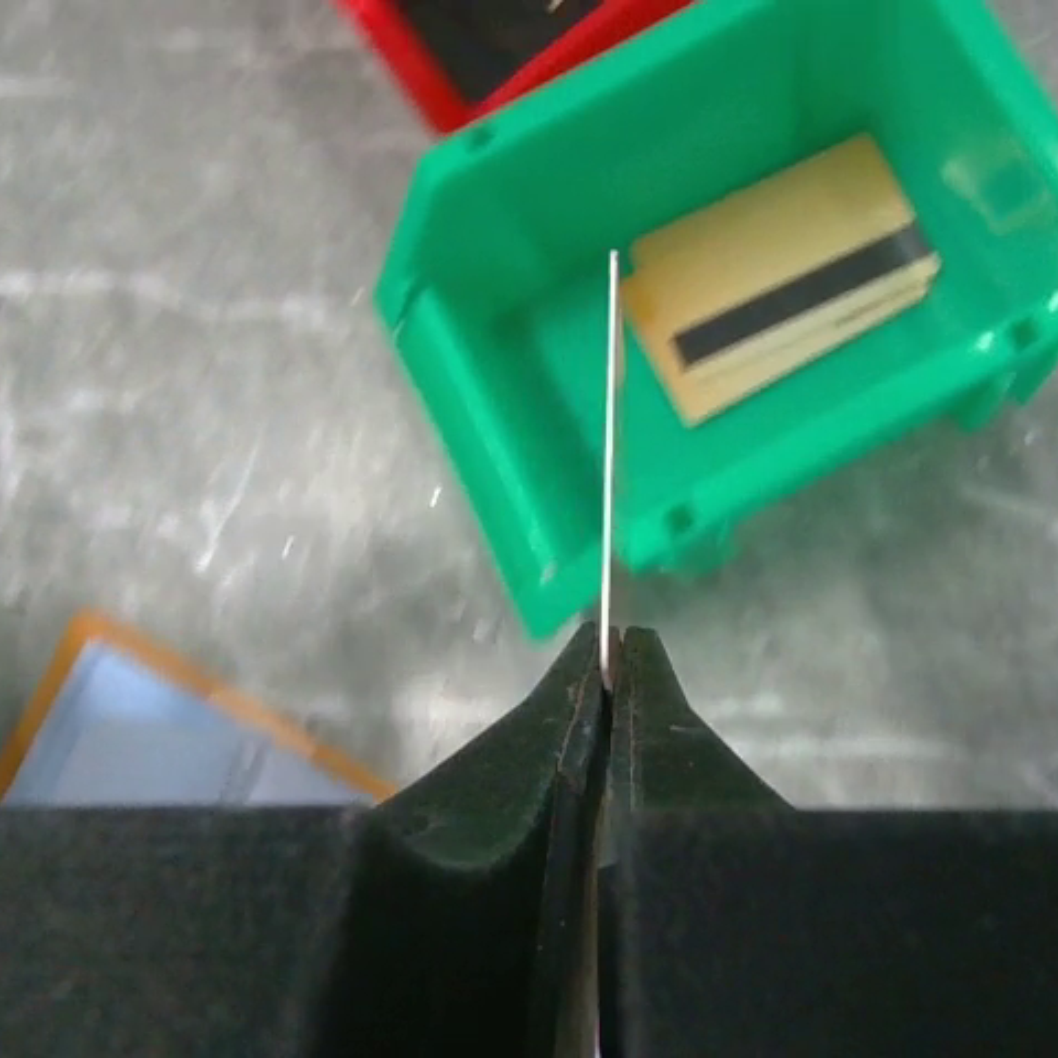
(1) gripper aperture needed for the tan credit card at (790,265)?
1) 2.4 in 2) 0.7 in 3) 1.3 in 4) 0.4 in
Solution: 1)
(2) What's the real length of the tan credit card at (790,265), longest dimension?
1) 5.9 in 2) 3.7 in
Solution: 2)
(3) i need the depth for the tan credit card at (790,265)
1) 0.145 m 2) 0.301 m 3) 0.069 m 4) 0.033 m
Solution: 2)
